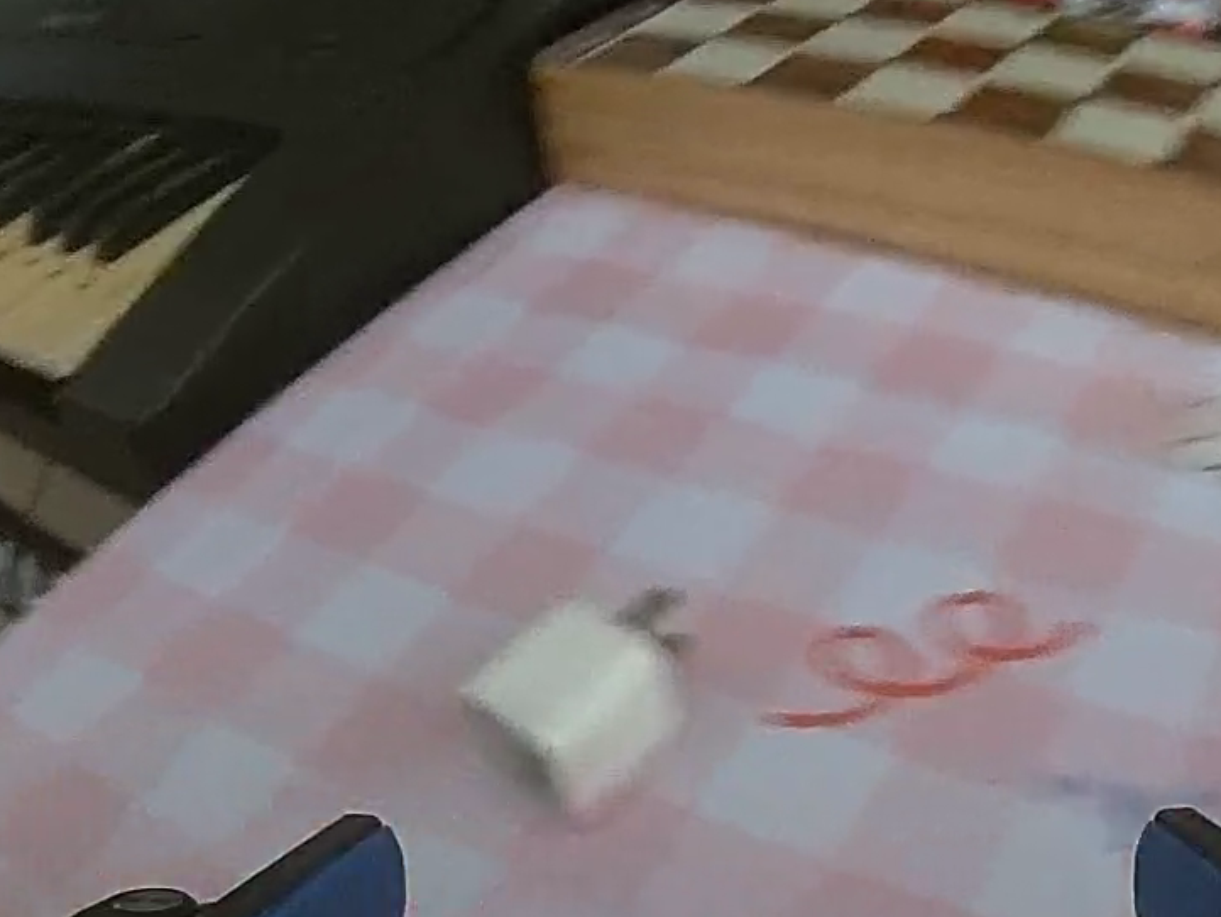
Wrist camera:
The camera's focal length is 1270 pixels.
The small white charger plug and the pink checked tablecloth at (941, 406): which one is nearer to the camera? The small white charger plug.
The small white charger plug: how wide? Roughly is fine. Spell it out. Three centimetres.
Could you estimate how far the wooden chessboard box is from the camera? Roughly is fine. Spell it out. Thirty-three centimetres.
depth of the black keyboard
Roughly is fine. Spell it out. Forty-six centimetres.
